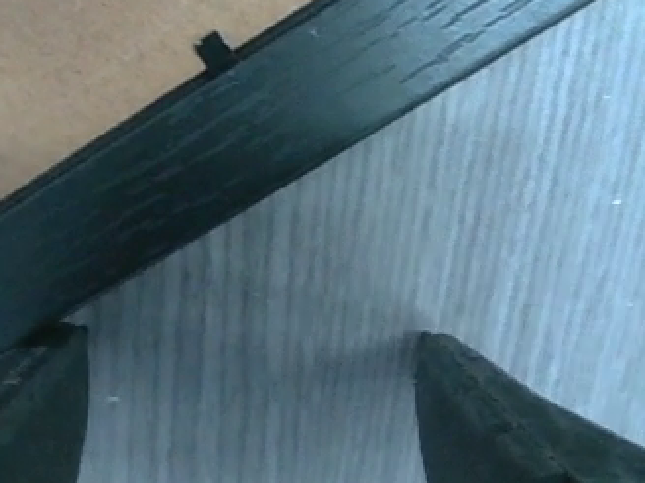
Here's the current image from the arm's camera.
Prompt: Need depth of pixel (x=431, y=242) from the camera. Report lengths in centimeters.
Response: Approx. 14.8 centimeters

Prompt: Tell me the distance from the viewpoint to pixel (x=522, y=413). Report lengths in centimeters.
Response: Approx. 10.3 centimeters

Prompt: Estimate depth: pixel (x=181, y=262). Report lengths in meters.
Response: Approx. 0.147 meters

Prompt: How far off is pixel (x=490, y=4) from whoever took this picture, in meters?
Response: Approx. 0.118 meters

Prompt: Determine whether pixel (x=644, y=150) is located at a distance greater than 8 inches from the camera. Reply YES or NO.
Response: NO

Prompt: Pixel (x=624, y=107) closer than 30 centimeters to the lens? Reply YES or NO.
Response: YES

